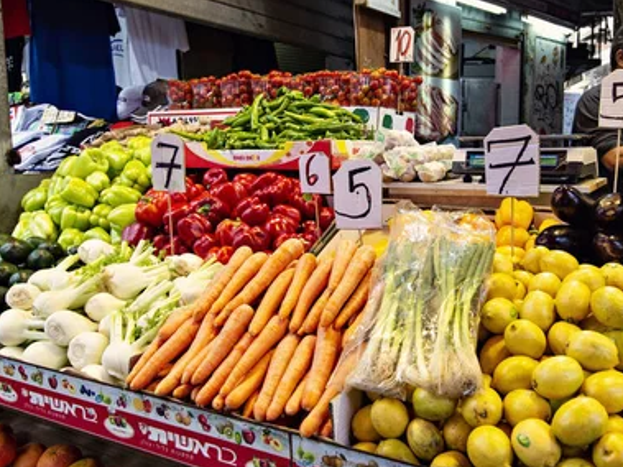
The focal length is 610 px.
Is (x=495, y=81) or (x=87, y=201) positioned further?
(x=495, y=81)

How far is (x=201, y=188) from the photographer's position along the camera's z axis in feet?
12.1

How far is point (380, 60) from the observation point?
6810mm

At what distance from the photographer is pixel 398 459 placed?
1385mm

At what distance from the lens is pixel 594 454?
1.19 metres

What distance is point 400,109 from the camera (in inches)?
205

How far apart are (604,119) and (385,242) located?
36.3 inches

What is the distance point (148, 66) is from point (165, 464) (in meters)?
5.63

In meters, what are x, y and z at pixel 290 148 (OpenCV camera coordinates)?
(-0.12, -0.49, 3.57)

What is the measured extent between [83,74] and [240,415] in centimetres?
540

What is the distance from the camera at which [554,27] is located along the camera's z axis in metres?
12.7

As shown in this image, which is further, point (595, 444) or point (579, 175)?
point (579, 175)

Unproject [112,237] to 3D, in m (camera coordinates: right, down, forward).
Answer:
(-1.15, 0.03, 3.74)

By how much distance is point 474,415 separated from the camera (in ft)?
4.46

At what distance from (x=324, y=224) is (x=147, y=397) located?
1.65 meters

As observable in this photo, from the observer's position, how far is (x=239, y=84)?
214 inches

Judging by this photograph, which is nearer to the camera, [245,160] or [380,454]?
[380,454]

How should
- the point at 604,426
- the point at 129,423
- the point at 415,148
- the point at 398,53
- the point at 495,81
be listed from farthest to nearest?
the point at 495,81 > the point at 398,53 > the point at 415,148 > the point at 129,423 > the point at 604,426

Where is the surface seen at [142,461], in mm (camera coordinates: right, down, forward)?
(-655, 890, 2465)

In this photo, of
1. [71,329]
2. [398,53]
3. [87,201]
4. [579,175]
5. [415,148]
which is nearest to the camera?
[71,329]

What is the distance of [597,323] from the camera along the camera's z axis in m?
1.49

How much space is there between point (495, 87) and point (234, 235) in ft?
31.1

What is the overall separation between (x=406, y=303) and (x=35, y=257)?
6.80 ft
